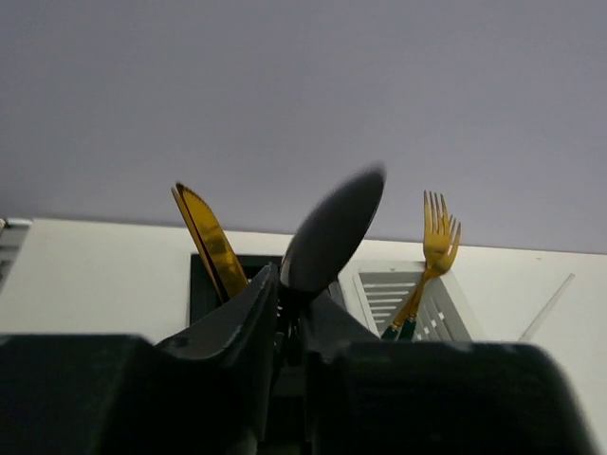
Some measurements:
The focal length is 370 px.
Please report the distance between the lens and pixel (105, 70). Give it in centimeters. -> It's about 30.2 cm away.
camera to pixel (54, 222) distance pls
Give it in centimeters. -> 39.5 cm, roughly.
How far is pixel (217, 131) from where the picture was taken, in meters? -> About 0.358 m.
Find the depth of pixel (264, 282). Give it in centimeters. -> The depth is 12.1 cm.
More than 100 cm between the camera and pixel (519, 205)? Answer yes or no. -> No.
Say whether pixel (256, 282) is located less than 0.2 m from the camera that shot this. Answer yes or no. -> Yes.
